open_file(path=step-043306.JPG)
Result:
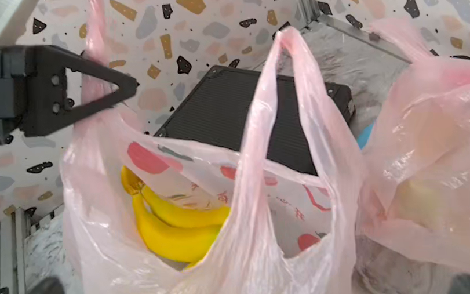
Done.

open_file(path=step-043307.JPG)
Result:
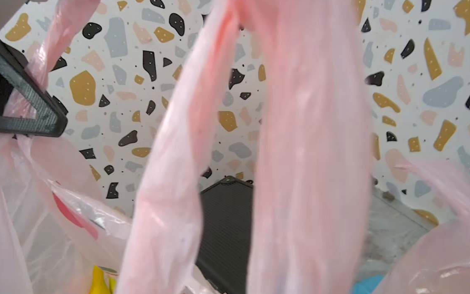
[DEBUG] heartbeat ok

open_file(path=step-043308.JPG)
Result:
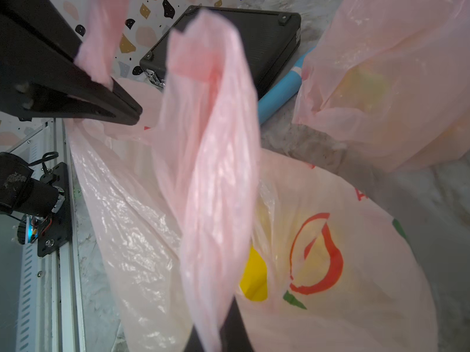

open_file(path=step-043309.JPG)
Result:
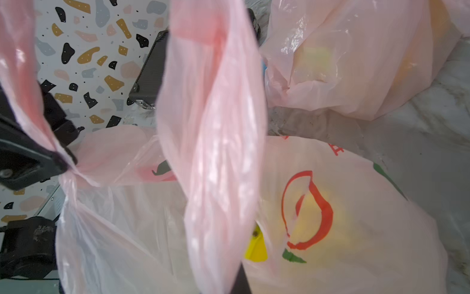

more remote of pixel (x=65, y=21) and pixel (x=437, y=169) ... Pixel (x=65, y=21)
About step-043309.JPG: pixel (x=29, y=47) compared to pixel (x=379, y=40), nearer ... Pixel (x=29, y=47)
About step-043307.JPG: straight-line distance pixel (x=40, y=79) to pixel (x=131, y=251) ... 171 millimetres
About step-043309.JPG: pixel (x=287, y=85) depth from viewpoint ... 275 millimetres
